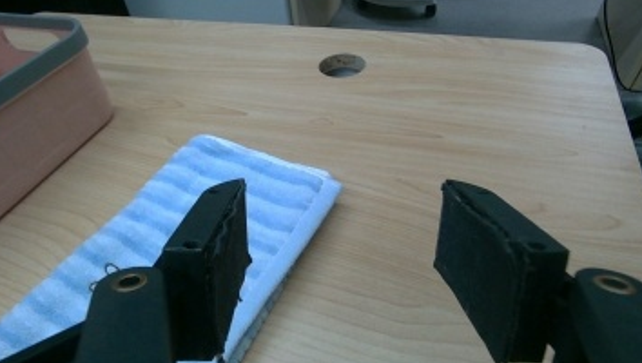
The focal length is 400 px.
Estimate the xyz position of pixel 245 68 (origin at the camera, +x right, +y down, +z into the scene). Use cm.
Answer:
(-8.3, -12.5, 43.2)

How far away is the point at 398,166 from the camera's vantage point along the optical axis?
30.2 cm

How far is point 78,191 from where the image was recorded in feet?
1.023

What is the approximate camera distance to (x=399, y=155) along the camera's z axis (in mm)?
311

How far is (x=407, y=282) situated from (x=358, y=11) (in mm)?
1864

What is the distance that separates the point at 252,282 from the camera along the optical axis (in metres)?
0.219

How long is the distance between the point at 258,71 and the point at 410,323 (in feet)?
1.011

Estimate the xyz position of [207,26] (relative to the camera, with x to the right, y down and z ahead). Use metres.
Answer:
(-0.152, -0.208, 0.523)

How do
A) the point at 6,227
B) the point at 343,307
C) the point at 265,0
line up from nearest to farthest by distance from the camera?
the point at 343,307 < the point at 6,227 < the point at 265,0

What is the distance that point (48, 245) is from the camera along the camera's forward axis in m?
0.274

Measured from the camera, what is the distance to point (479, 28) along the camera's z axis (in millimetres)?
1647

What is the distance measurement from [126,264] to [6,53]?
1.053ft

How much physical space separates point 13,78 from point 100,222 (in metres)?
0.121

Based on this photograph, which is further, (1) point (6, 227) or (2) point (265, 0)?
(2) point (265, 0)

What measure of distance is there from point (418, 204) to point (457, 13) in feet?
5.771

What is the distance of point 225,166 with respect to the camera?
288 mm

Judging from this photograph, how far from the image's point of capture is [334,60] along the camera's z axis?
425 millimetres

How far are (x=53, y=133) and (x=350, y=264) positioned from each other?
269 millimetres

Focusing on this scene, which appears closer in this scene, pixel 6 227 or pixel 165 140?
pixel 6 227

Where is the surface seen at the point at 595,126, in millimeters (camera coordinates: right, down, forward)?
(217, -44, 316)

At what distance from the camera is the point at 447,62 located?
0.402 metres

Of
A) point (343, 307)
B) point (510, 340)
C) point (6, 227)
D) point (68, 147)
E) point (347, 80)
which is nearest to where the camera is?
point (510, 340)

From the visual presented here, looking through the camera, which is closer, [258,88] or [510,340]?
[510,340]
